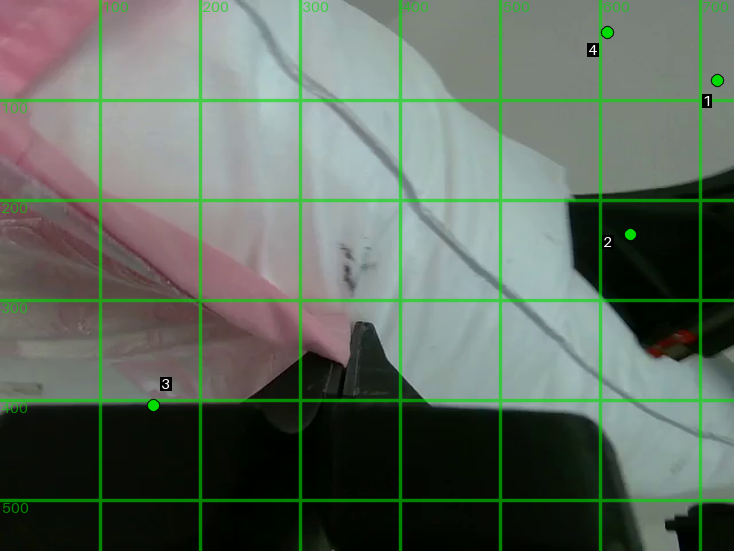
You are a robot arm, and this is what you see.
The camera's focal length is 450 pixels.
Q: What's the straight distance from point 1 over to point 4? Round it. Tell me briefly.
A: Just about 15cm.
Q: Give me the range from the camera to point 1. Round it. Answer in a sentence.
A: That's 55cm.
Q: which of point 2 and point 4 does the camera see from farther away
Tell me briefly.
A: Looks like point 4.
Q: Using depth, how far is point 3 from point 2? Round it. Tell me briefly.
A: Straight line: 23cm.
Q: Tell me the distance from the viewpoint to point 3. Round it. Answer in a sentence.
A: The camera is 3cm from point 3.
